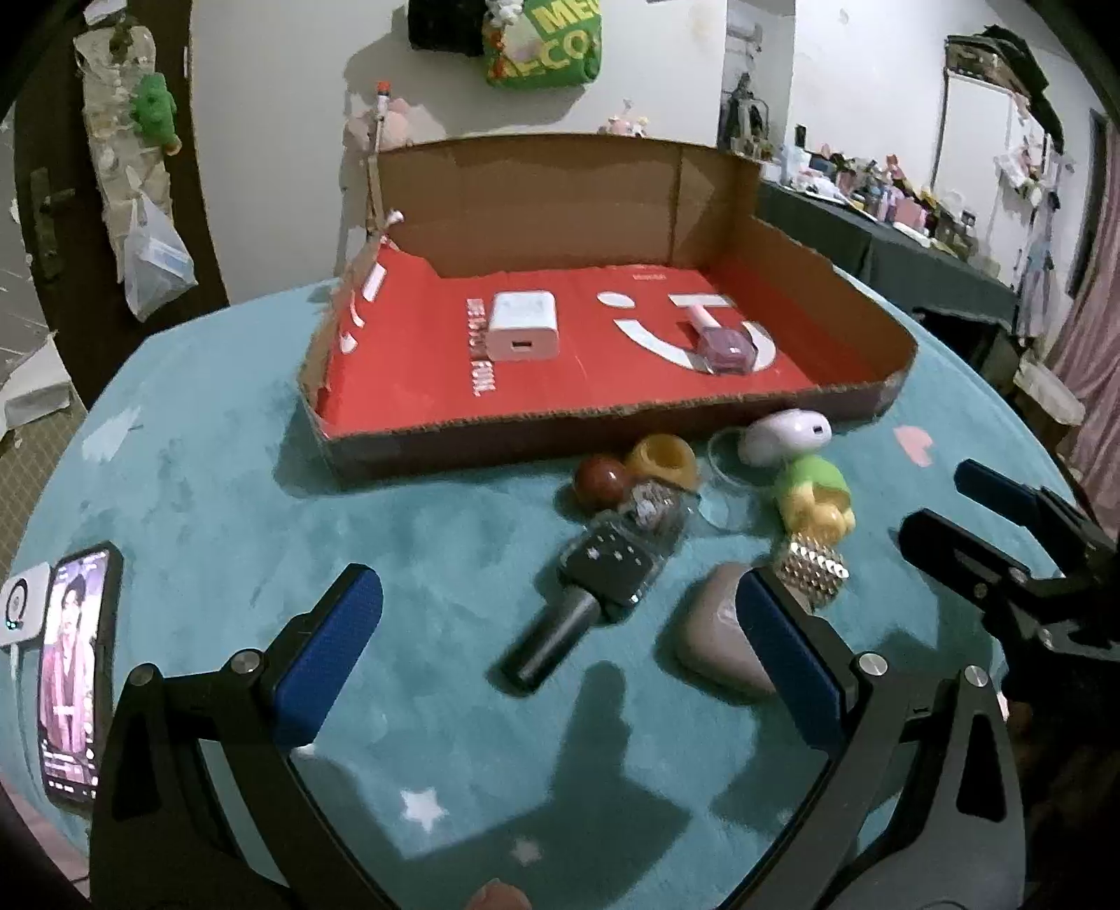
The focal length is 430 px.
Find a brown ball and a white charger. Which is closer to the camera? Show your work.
Brown ball: at (603, 481), depth: about 18.1 cm
White charger: at (521, 325), depth: about 26.2 cm
Compare the depths: 18.1 < 26.2
Answer: brown ball
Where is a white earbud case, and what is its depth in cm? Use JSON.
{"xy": [787, 433], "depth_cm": 18.5}
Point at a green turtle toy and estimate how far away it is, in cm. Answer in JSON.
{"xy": [816, 500], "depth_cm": 16.8}
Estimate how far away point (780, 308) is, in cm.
33.4
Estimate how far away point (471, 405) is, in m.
0.24
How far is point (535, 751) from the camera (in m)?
0.12
